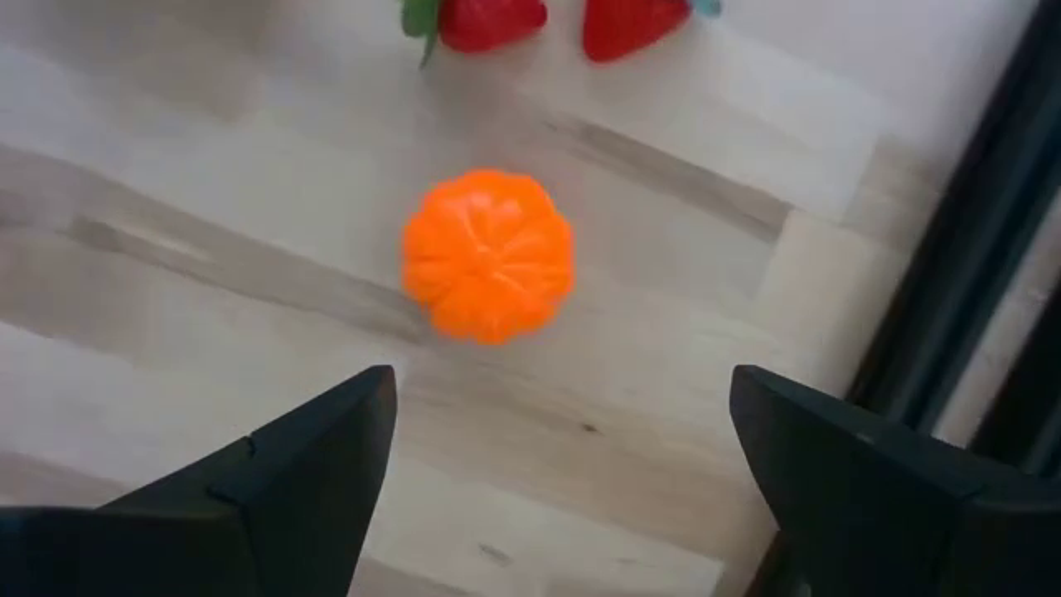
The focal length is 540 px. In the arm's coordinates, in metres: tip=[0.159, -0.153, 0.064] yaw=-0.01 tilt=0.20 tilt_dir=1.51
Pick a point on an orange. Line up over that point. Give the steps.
Orange: at (488, 257)
Going straight down, the gripper lands at: (556, 313)
Gap right in the image ~ -0.020 m
Gap up in the image ~ 0.023 m
Image right, in the arm's axes = (cos(yaw), sin(yaw)) = (cos(-0.01), sin(-0.01)) = (1.000, -0.010)
Image up, in the arm's axes = (-sin(yaw), cos(yaw)) = (0.010, 1.000)
Move = gap right * image right + gap up * image up = -0.020 * (1.000, -0.010) + 0.023 * (0.010, 1.000) = (-0.020, 0.023) m
New position = tip + move = (0.159, -0.153) + (-0.020, 0.023) = (0.139, -0.130) m
Distance to move = sqrt((-0.020)**2 + 0.023**2) = 0.030 m
Lined up to begin with (within 0.02 m)? 0.030 >= 0.02, so no
